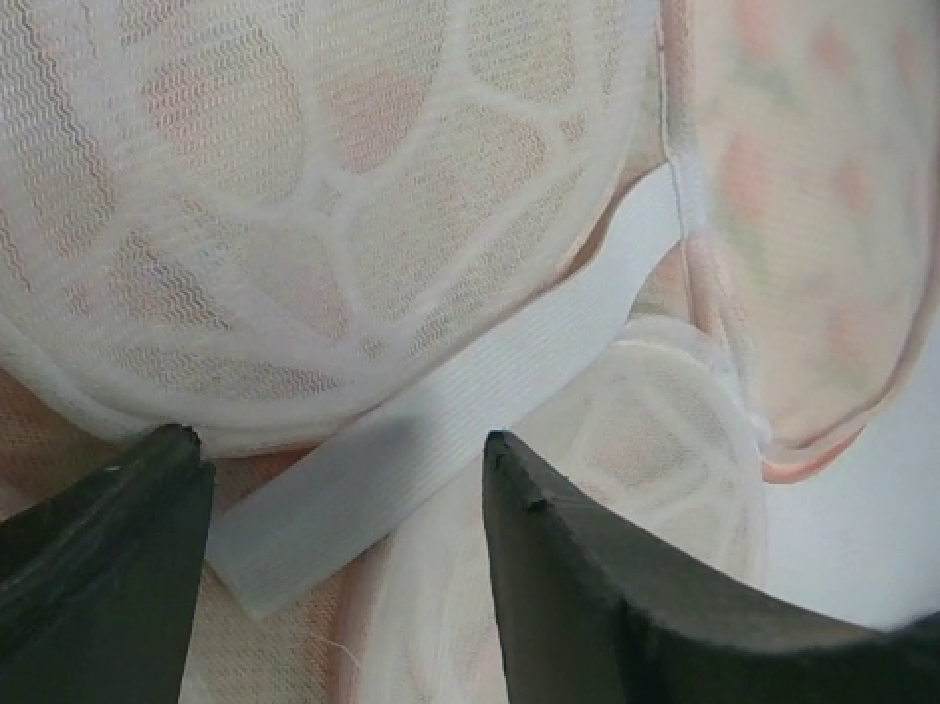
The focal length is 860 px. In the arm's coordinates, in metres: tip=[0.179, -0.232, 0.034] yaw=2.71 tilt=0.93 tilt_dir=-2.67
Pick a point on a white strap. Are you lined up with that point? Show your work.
White strap: at (312, 520)
Going straight down, the gripper lands at: (265, 416)
Error right in the image ≈ 0.006 m
Error up in the image ≈ -0.021 m
Image right, in the arm's axes = (cos(yaw), sin(yaw)) = (cos(2.71), sin(2.71)) = (-0.908, 0.418)
Image up, in the arm's axes = (-sin(yaw), cos(yaw)) = (-0.418, -0.908)
Move = error right × image right + error up × image up = 0.006 × (-0.908, 0.418) + (-0.021) × (-0.418, -0.908) = (0.003, 0.022) m
New position = tip + move = (0.179, -0.232) + (0.003, 0.022) = (0.182, -0.210) m
Distance to move = √(0.003² + 0.022²) = 0.022 m
Lined up (within 0.02 m)? 0.022 ≥ 0.02, so no
